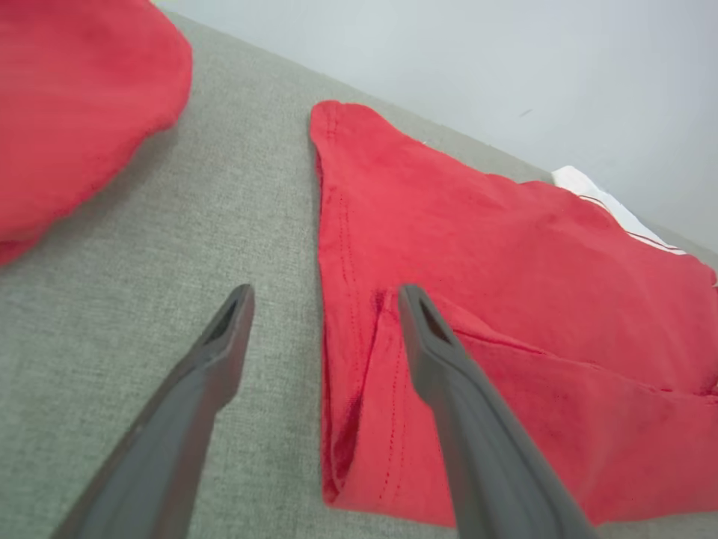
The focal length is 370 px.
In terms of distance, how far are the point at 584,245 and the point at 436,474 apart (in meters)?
0.210

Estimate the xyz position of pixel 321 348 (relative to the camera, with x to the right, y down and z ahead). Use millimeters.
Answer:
(-15, 32, 150)

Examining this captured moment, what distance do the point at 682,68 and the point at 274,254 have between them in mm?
598

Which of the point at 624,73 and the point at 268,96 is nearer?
the point at 268,96

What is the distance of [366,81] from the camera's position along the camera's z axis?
0.470 metres

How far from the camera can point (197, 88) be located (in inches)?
8.35

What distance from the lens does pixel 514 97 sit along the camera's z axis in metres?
0.500

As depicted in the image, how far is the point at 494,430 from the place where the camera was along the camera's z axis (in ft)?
0.221

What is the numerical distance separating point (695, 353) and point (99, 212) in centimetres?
37.2

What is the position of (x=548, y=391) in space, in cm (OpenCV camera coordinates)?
(7.5, 4.9, 15.4)

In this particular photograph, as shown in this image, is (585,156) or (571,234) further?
(585,156)

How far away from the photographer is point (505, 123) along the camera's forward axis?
20.79 inches

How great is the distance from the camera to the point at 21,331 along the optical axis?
4.19 inches

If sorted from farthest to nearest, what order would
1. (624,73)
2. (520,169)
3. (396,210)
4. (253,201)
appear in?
(624,73) → (520,169) → (396,210) → (253,201)

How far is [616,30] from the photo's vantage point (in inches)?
17.27

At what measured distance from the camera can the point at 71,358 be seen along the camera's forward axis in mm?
110

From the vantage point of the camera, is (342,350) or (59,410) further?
(342,350)

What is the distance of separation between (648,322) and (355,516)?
23.2 cm

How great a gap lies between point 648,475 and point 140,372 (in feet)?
0.726

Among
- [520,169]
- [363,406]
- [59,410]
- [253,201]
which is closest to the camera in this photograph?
[59,410]

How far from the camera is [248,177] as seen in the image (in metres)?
0.184

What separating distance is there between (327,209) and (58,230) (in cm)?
11.6

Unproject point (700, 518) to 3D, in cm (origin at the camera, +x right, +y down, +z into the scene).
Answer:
(17.9, 13.0, 20.1)
